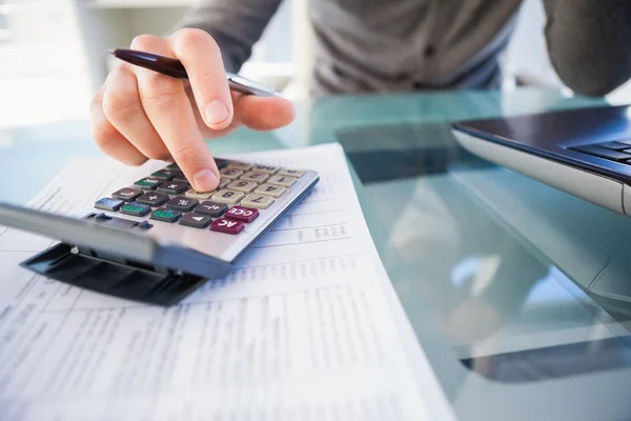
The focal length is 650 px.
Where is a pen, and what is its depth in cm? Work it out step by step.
Position in the image: (180, 72)
Opposite edges: (113, 51), (279, 95)
Span in the image = √((279 − 113)² + (95 − 51)²) = 172 px
Physical span ≈ 11.5 cm
Depth = focal length × physical span ÷ span in the image = 650 × 11.5 ÷ 172 = 43.5 cm
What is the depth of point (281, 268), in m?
0.352
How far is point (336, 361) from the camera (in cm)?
29.2
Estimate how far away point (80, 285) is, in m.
0.336
